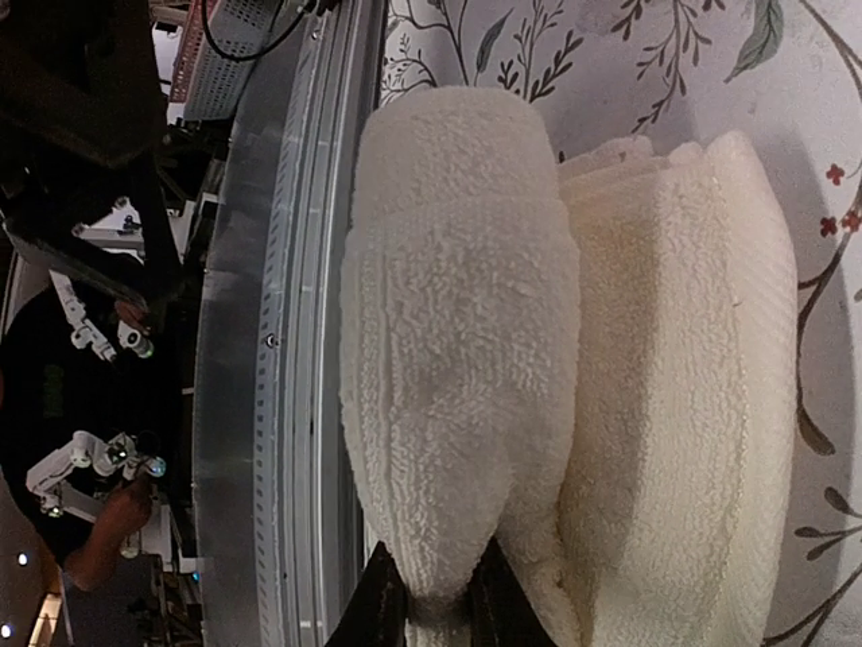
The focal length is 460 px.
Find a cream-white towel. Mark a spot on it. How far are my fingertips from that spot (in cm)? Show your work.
Where the fingertips would meet: pixel (439, 554), depth ≈ 9.3 cm
Cream-white towel: pixel (459, 272), depth ≈ 7.4 cm
Ahead = object depth − fingertip depth = 7.4 − 9.3 = -1.9 cm
Right of the fingertips ≈ 0.3 cm
Down from the fingertips ≈ -6.0 cm
Total distance = √(ahead² + right² + down²) = √((-1.9)² + 0.3² + (-6.0)²) = 6.3 cm
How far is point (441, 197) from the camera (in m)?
0.07
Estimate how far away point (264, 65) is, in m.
0.59
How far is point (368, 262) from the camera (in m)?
0.08
